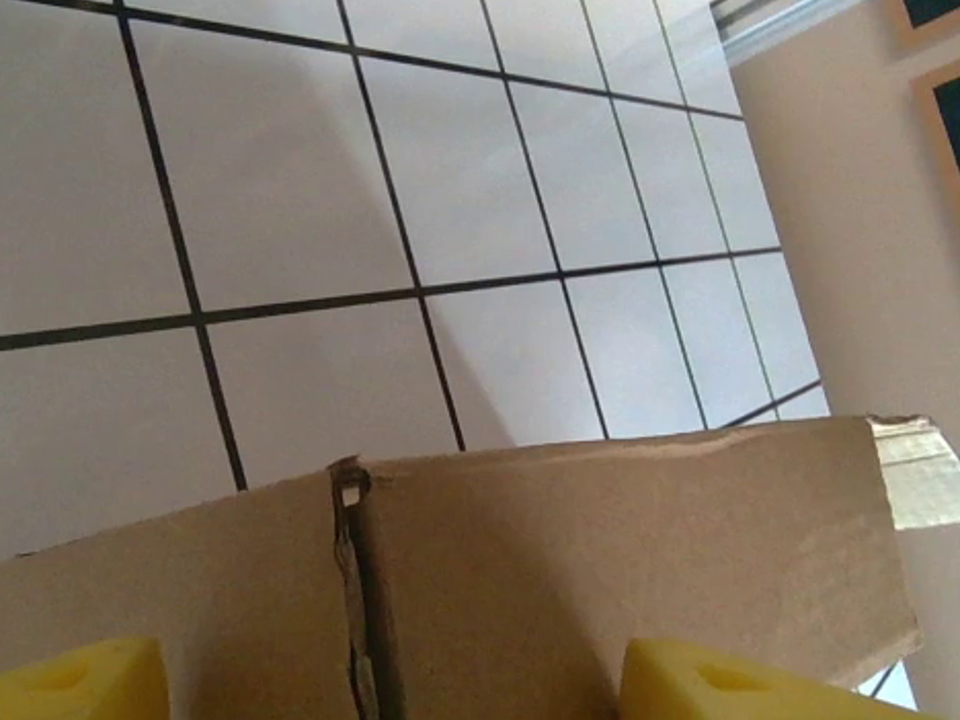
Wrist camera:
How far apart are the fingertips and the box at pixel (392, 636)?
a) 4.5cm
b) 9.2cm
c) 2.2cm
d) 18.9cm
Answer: c)
